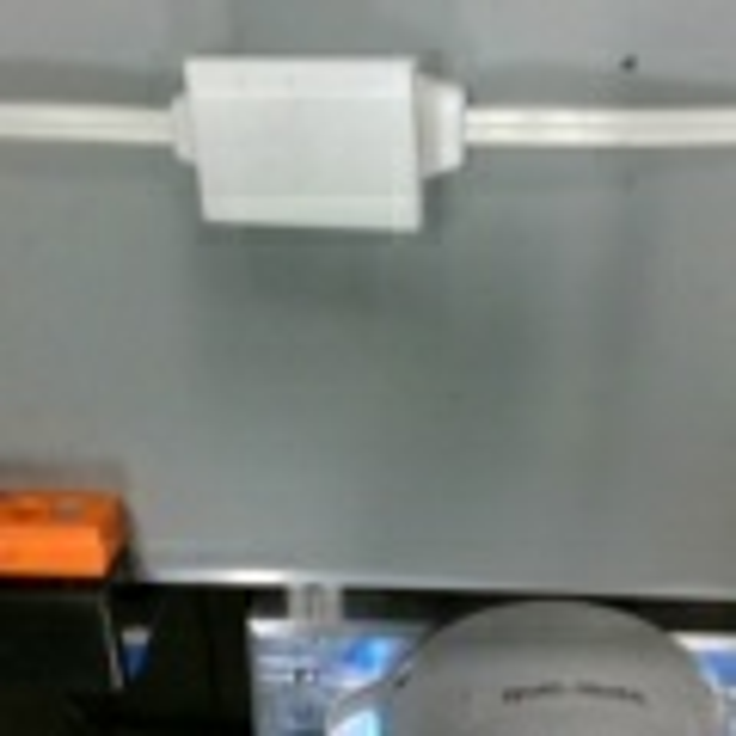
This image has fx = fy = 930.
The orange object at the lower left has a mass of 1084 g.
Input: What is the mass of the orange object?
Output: 1084 g
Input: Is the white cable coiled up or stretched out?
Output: Stretched out
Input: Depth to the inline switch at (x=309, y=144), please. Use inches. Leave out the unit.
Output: 6.8
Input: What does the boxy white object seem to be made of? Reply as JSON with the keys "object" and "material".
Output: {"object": "boxy white object", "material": "plastic"}
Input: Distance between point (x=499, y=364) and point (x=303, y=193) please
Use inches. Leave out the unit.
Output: 2.6
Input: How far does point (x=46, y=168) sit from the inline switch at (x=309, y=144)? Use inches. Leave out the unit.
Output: 2.7
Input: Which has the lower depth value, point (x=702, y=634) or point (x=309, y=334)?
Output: point (x=309, y=334)
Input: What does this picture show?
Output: A boxy white object with a white cable running out of both sides lies against a plain grey surface, with an orange object at the lower left and a rounded grey part at the bottom.
